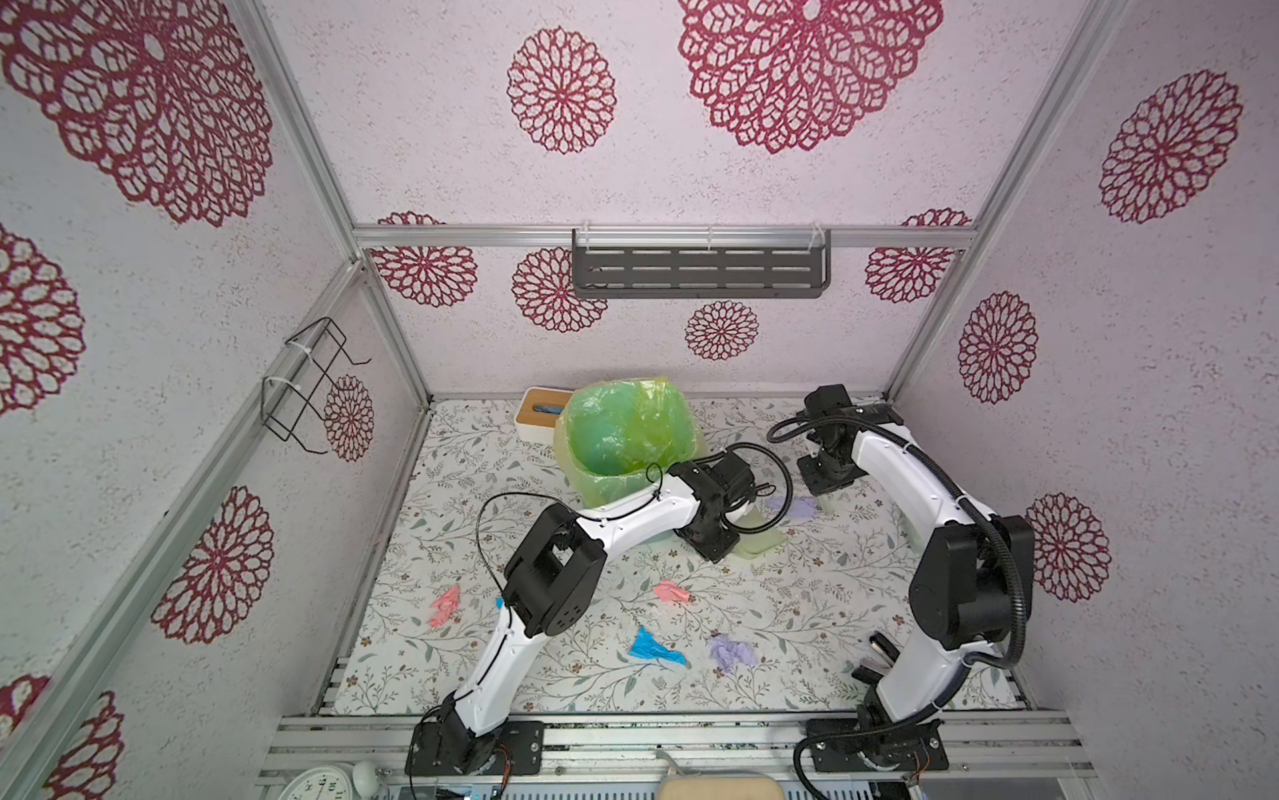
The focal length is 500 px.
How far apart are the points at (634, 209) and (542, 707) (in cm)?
88.1
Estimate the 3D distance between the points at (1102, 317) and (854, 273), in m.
0.42
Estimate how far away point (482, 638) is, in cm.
86.5
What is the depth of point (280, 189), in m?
0.77
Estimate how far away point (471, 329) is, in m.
1.12
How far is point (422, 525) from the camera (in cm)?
101.1
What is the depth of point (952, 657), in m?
0.54
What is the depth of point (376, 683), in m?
0.82
